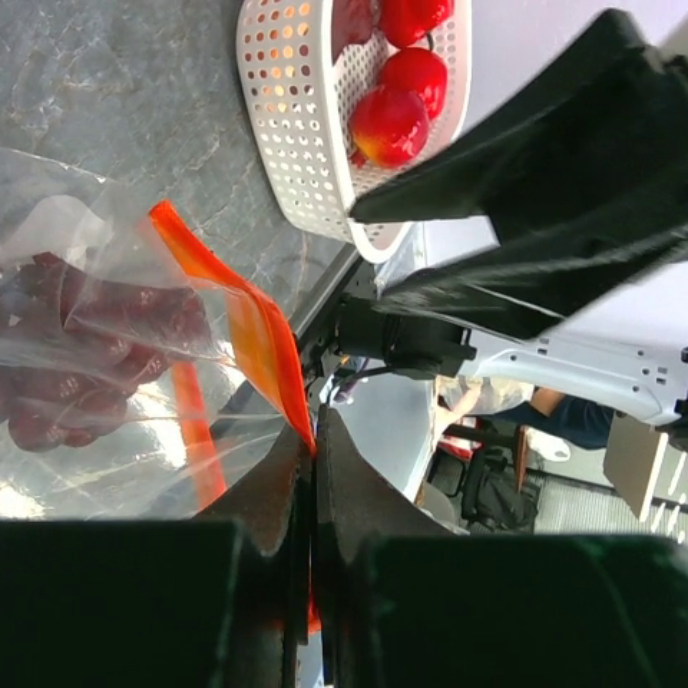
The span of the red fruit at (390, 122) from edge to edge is 7.5 cm.
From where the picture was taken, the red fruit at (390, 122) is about 53.0 cm away.
